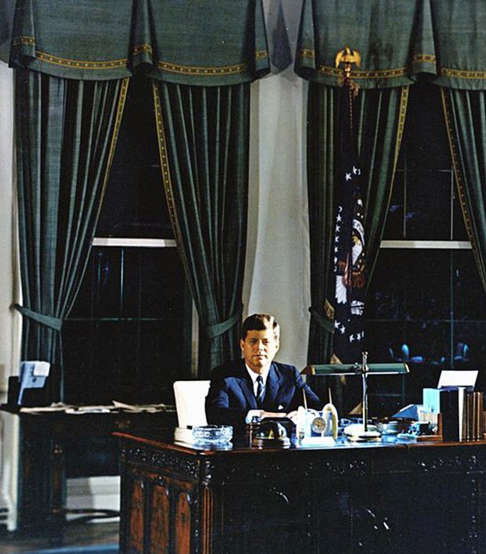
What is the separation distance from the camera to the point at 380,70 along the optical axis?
25.3 feet

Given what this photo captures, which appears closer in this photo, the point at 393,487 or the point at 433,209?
the point at 393,487

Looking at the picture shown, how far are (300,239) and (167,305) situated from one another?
1076 mm

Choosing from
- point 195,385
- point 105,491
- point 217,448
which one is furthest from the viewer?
point 105,491

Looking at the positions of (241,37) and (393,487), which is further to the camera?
(241,37)

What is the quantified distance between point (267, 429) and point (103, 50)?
3344mm

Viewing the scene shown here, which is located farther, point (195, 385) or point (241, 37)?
point (241, 37)

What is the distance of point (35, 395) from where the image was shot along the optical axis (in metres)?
7.01

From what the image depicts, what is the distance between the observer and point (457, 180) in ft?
25.6

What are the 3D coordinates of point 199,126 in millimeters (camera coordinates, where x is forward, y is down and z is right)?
(7639, -1055, -306)

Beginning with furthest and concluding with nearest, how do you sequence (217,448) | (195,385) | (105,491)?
(105,491), (195,385), (217,448)

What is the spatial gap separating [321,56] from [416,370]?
239cm

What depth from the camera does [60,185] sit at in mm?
7429

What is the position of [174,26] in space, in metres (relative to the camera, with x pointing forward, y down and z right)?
(7.52, -1.73, -0.47)

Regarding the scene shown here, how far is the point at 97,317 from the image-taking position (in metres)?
7.69

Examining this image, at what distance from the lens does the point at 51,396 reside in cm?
727

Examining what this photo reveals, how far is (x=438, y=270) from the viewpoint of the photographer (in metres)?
8.00

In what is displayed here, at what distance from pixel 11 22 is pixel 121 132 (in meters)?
1.05

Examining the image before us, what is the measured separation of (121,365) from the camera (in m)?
7.72

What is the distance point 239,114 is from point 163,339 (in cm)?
169

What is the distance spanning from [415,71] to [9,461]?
3.86 meters

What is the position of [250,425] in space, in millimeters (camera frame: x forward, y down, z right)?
(5174, 706, 35)

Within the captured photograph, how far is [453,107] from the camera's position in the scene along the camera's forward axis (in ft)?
25.4
